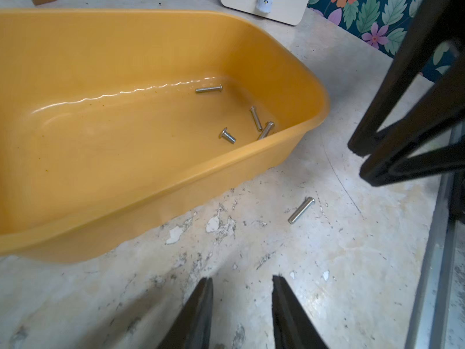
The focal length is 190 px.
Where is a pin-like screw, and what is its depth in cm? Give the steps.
Pixel: (216, 87)
Opposite edges: (195, 92), (222, 87)
Size in pixels = √((222 - 195)² + (92 - 87)²) = 27 px
Actual size ≈ 3.2 cm
Distance = focal length × actual size / size in pixels = 190 × 3.2 / 27 = 22.5 cm
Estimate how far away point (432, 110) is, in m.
0.074
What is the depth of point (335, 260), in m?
0.160
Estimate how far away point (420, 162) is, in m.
0.097
